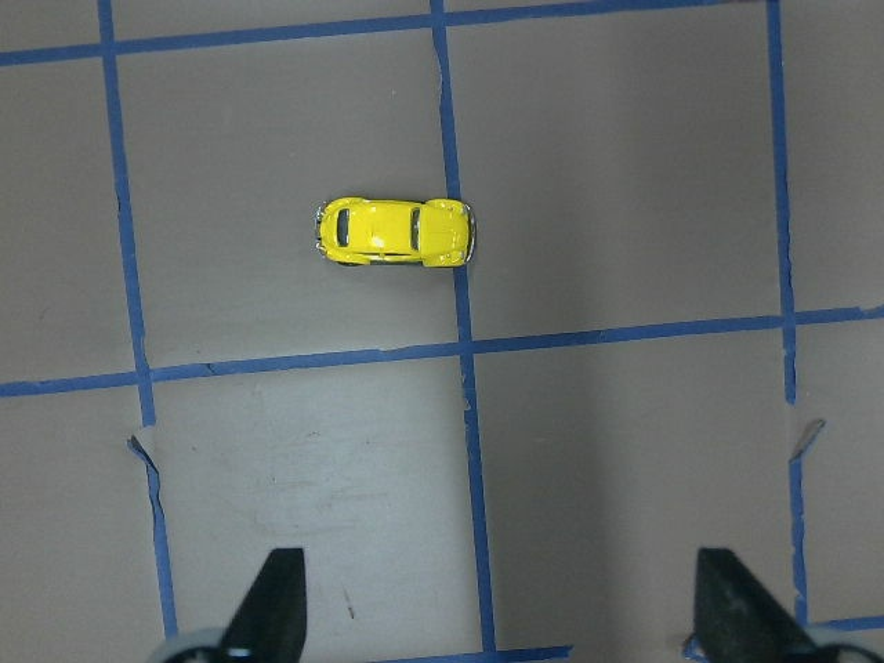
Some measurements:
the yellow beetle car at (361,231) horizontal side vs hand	left
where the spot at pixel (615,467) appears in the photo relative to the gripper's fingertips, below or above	above
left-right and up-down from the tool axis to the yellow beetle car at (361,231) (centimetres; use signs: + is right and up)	-7.2, 9.8
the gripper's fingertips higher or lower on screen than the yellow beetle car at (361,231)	lower
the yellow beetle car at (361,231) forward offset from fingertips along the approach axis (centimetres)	29.8
